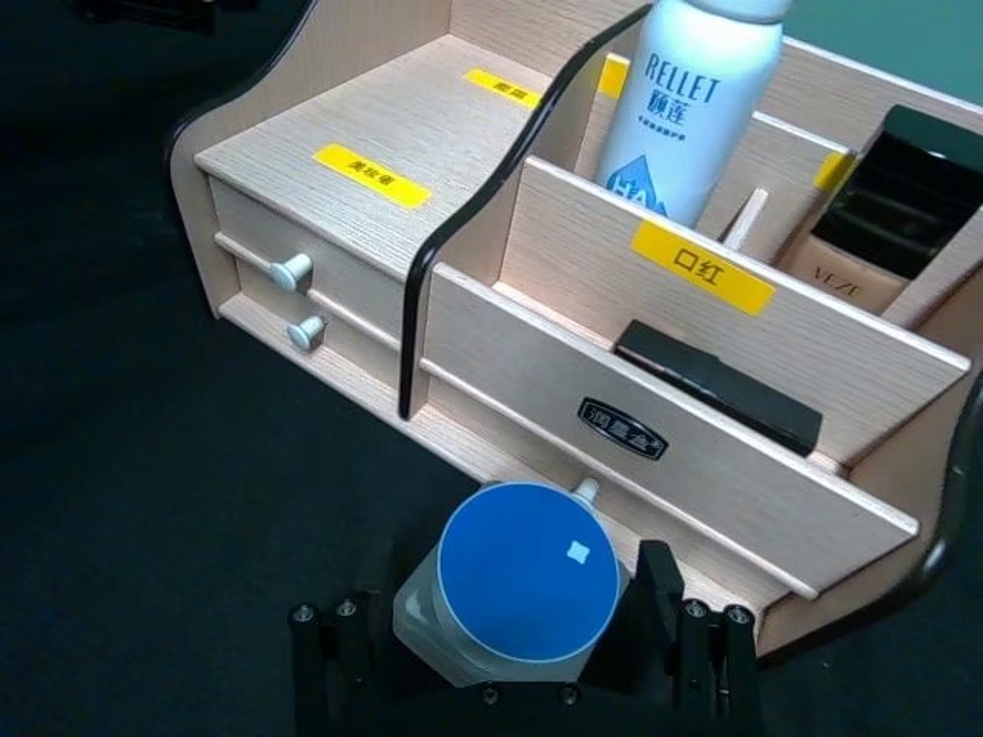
What would you say the width of the round blue lid is? Answer: 5.2 cm
